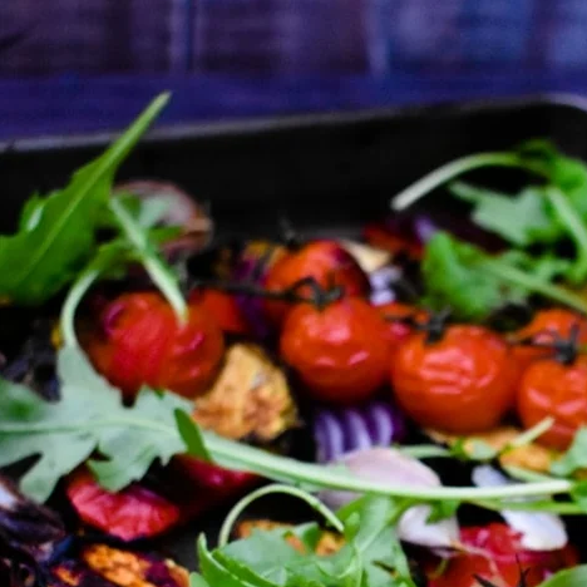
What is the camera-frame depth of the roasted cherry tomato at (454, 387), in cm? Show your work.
Edge pixels: (390, 380), (518, 380)
Real size across the view ≈ 2.5 cm
Size in pixels = 518 − 390 = 128 px
Focal length ≈ 2840 px
Distance = focal length × real size / size in pixels = 2840 × 2.5 / 128 = 55.5 cm
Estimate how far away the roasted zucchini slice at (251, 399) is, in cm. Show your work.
Edge pixels: (192, 408), (297, 408)
Real size across the view ≈ 2.1 cm
Size in pixels = 297 − 192 = 105 px
Distance = focal length × real size / size in pixels = 2840 × 2.1 / 105 = 56.8 cm
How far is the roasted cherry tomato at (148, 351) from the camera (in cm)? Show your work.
Edge pixels: (86, 346), (225, 346)
Real size across the view ≈ 2.8 cm
Size in pixels = 225 − 86 = 139 px
Distance = focal length × real size / size in pixels = 2840 × 2.8 / 139 = 57.2 cm
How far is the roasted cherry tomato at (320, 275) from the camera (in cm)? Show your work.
Edge pixels: (263, 301), (362, 269)
Real size across the view ≈ 2.2 cm
Size in pixels = √((362 − 263)² + (301 − 269)²) = 104 px
Distance = focal length × real size / size in pixels = 2840 × 2.2 / 104 = 60.1 cm
